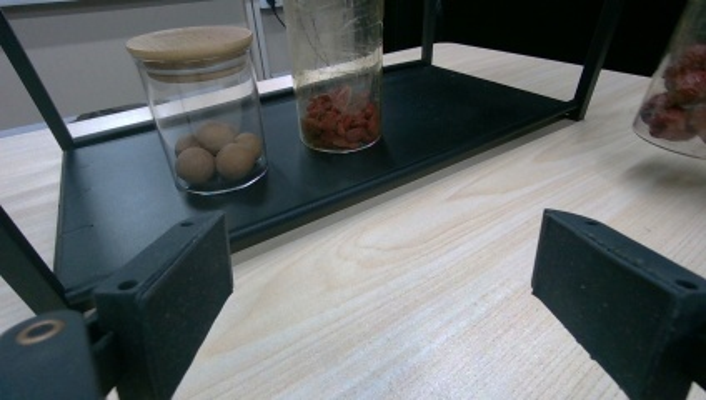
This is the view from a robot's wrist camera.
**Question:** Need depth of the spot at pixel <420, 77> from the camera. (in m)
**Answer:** About 0.412 meters.

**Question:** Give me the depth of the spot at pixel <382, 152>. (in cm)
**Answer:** Looks like 26.7 centimeters.

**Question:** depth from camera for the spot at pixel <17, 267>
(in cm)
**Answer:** The camera is 13.4 centimeters from the spot at pixel <17, 267>.

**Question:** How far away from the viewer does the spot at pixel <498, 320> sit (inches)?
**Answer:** It's about 6.0 inches away.

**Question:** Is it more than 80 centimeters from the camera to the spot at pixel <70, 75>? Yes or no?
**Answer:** Yes

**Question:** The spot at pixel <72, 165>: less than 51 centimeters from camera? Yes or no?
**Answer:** Yes

